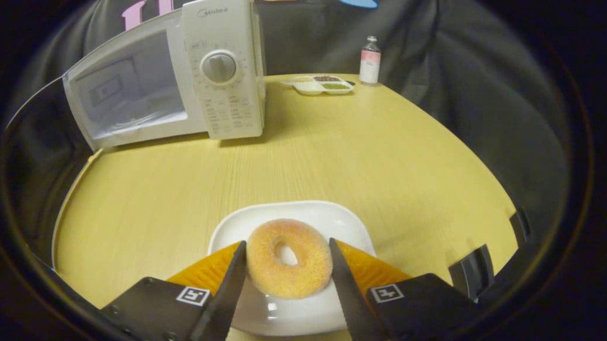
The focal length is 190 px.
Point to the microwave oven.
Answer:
(186,68)

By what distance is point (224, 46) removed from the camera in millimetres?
158

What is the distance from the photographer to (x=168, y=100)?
10.01 inches

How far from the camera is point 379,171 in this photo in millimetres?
239

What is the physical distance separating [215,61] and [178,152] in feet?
0.587

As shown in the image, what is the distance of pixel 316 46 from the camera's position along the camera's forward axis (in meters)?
0.520

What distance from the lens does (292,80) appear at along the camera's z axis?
0.481m

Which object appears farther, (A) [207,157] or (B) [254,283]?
(A) [207,157]

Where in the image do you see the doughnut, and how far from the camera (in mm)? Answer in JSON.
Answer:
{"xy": [289, 257], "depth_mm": 126}

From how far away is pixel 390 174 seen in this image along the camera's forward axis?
0.770 feet

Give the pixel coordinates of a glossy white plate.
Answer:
(291, 309)

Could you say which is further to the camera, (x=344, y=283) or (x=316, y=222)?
(x=316, y=222)

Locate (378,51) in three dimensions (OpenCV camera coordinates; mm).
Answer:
(240, -402, 425)

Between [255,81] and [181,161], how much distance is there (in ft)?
0.567

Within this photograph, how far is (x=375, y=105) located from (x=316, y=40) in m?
0.365

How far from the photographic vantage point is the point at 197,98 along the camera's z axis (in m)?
0.203

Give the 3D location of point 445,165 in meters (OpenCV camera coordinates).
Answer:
(0.245, -0.008, 0.253)

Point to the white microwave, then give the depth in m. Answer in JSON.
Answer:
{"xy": [220, 66], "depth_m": 0.173}

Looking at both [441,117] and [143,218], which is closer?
[143,218]

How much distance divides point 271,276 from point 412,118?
437 millimetres

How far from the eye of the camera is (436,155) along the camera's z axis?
0.892ft
